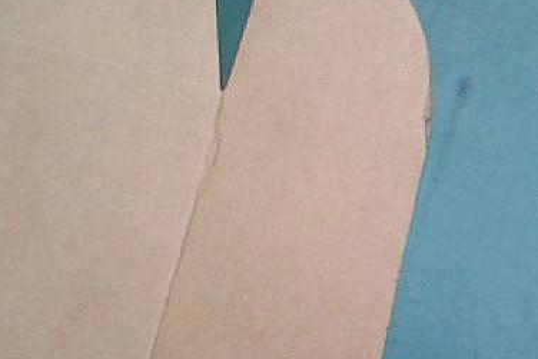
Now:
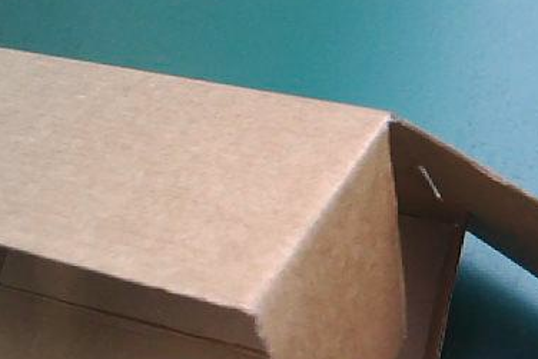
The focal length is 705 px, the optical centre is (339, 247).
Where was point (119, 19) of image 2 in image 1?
out of view
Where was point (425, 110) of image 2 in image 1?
out of view
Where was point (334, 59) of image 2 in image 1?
out of view
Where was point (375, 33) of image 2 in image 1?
out of view
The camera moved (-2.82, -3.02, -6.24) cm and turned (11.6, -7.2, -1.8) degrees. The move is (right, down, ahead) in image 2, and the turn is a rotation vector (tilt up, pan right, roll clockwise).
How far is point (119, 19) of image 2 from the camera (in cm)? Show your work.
In image 1: out of view, so can't triangulate
Estimated depth ~ 53.0 cm
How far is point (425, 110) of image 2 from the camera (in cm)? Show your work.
In image 1: out of view, so can't triangulate
Estimated depth ~ 45.3 cm
